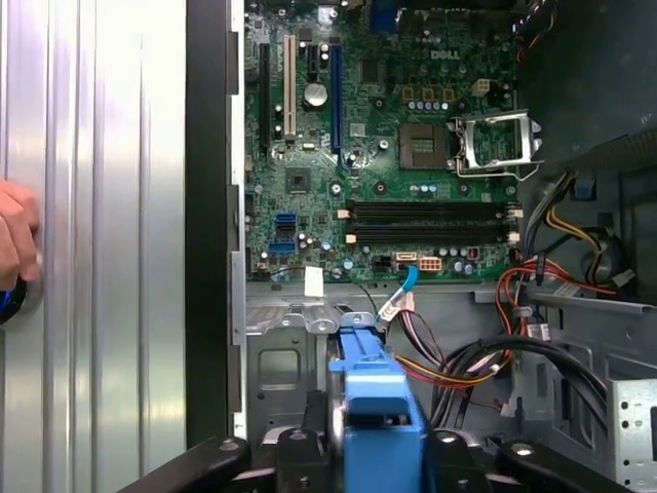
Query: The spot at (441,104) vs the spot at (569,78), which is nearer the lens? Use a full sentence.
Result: For the spot at (441,104) versus the spot at (569,78), closer to the camera is the spot at (569,78).
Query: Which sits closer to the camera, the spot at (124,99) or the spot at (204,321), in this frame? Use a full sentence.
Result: The nearer to the camera, of the spot at (124,99) and the spot at (204,321), is the spot at (204,321).
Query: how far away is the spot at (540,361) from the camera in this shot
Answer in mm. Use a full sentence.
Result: In this image, the depth of the spot at (540,361) is roughly 323 millimeters.
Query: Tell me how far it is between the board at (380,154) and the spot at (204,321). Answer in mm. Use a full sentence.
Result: The straight-line distance between the board at (380,154) and the spot at (204,321) is 236 millimeters.
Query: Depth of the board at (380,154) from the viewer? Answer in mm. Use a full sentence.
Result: The depth of the board at (380,154) is 364 millimeters.
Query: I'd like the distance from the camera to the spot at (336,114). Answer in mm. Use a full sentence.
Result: From the viewpoint of this photo, the spot at (336,114) is 360 millimeters away.
